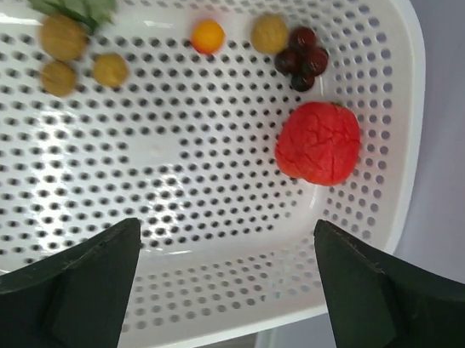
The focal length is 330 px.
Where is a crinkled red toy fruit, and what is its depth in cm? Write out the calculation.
Position in the image: (318, 141)
Endpoints: (308, 181), (330, 104)
Size in pixels = √((330 - 308)² + (181 - 104)²) = 80 px
Physical size ≈ 6.0 cm
Distance = focal length × physical size / size in pixels = 330 × 6.0 / 80 = 24.8 cm
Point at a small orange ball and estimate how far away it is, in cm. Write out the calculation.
Position in the image: (209, 35)
Endpoints: (195, 49), (219, 25)
Size in pixels = √((219 - 195)² + (49 - 25)²) = 34 px
Physical size ≈ 2.3 cm
Distance = focal length × physical size / size in pixels = 330 × 2.3 / 34 = 22.3 cm
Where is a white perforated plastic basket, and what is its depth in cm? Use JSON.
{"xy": [171, 150], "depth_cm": 26.9}
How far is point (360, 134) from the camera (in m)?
0.273
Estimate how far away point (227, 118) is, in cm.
27.7
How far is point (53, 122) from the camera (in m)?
0.238
